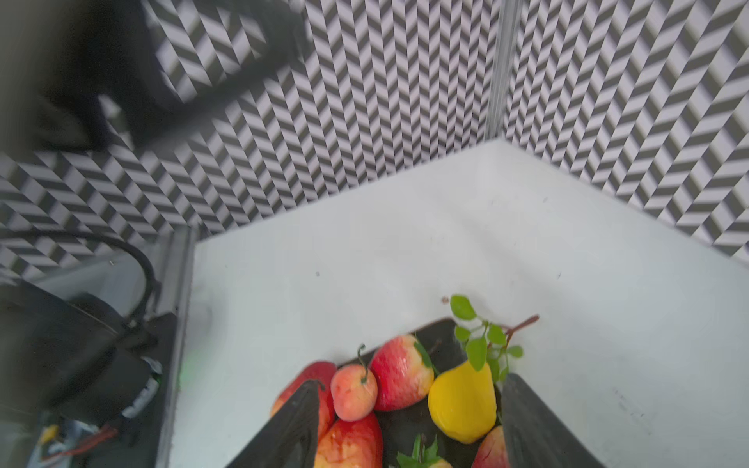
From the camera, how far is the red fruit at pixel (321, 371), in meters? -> About 0.257 m.
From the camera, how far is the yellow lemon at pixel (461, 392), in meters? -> About 0.218 m.
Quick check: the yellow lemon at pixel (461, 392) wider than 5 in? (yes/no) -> No.
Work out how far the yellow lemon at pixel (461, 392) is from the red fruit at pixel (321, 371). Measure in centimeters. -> About 13.2 cm.
